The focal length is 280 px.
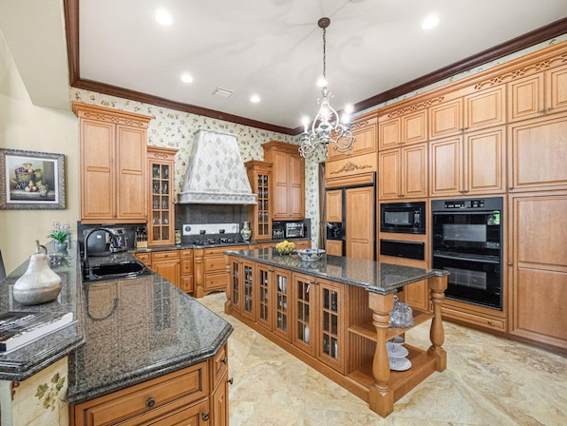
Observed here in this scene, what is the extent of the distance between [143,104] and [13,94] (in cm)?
157

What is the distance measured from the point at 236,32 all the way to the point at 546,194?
353 centimetres

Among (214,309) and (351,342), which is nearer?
(351,342)

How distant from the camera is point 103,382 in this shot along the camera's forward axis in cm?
84

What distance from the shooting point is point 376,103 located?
15.3ft

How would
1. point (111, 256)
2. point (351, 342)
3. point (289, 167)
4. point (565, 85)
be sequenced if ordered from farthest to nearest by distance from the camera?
point (289, 167) → point (111, 256) → point (565, 85) → point (351, 342)

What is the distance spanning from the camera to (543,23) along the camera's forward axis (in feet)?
9.40

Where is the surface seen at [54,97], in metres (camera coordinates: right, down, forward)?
(-2.85, -1.43, 3.36)

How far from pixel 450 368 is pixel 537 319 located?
117cm

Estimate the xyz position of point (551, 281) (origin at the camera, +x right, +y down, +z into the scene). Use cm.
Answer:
(263, 68, 278)

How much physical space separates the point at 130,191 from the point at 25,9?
8.21ft

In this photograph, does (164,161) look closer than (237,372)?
No

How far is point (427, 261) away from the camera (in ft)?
11.9

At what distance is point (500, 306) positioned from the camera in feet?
10.0

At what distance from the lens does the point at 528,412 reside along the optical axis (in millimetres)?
1973

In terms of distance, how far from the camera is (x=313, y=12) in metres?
2.61

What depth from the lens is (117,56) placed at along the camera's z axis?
10.6 ft

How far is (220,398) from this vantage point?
3.86 ft

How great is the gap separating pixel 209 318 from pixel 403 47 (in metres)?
3.50

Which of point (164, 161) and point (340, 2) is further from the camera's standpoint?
point (164, 161)

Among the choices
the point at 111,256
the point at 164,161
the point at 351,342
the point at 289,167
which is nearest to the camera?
the point at 351,342

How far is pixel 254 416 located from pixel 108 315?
1.25 meters

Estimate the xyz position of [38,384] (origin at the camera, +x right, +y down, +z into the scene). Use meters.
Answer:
(-0.64, 0.45, 0.71)
